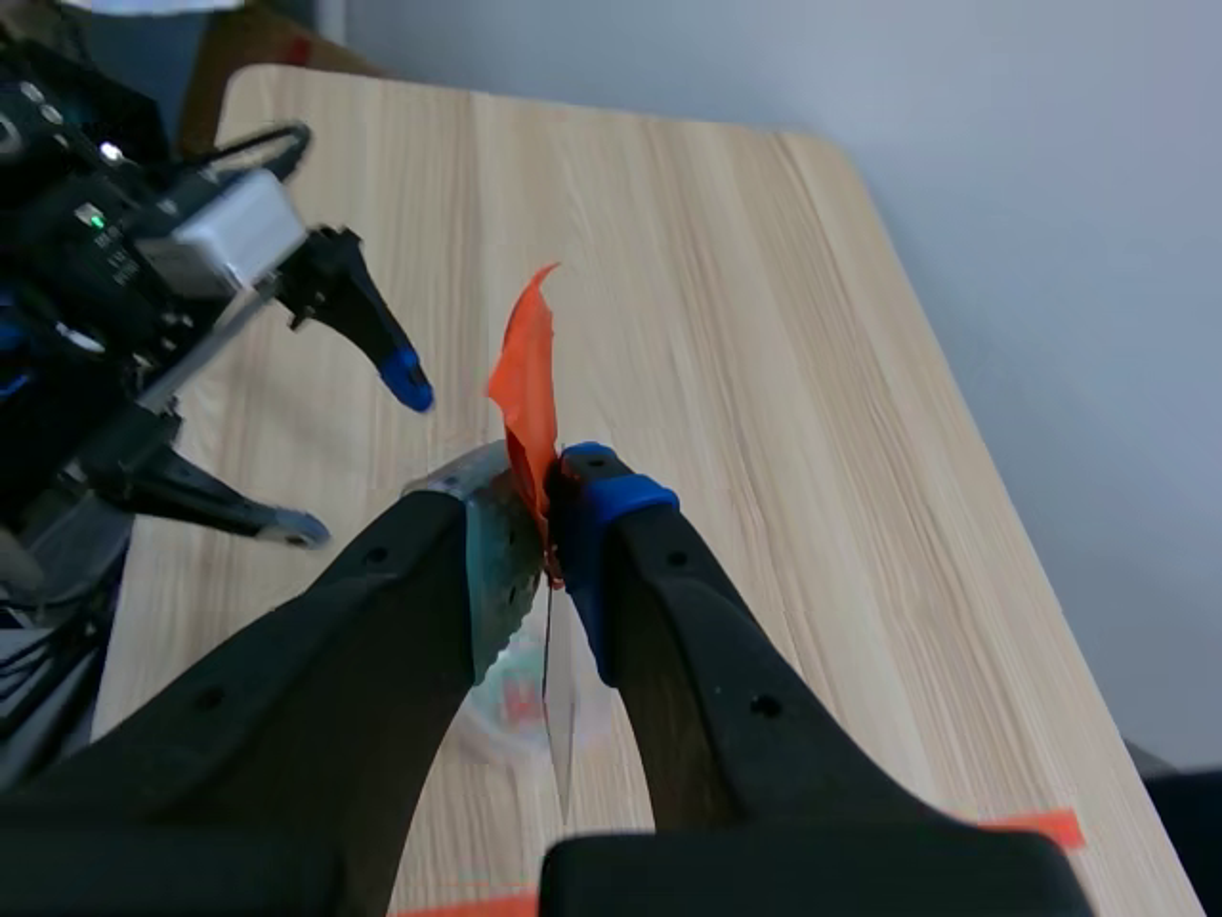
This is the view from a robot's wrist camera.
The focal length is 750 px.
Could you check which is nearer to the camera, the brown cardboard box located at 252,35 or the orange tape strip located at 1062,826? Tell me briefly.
The orange tape strip is in front.

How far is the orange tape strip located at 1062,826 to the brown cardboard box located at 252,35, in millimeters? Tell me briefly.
Estimated: 1116 mm.

